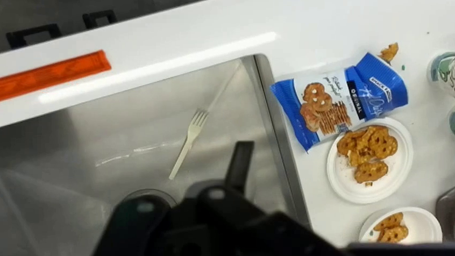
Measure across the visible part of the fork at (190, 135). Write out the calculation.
Real size ≈ 15.5 cm
Edges: (169, 179), (203, 110)
Apparent size = √((203 − 169)² + (179 − 110)²) = 77 px
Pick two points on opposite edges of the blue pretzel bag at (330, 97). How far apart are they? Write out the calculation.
Real size ≈ 16.1 cm
Edges: (288, 117), (393, 69)
Apparent size = √((393 − 288)² + (117 − 69)²) = 115 px
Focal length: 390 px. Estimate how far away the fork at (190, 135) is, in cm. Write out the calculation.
Distance from the camera = focal length × real size ÷ apparent size = 390 × 15.5 ÷ 77 = 78.5 cm
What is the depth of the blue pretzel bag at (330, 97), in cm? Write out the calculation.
Distance from the camera = focal length × real size ÷ apparent size = 390 × 16.1 ÷ 115 = 54.6 cm
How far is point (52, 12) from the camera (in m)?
1.206
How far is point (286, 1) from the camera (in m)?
0.548
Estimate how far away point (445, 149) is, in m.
0.688
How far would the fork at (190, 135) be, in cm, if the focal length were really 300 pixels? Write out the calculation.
Distance from the camera = focal length × real size ÷ apparent size = 300 × 15.5 ÷ 77 = 60.4 cm
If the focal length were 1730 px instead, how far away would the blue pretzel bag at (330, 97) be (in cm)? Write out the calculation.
Distance from the camera = focal length × real size ÷ apparent size = 1730 × 16.1 ÷ 115 = 242.2 cm
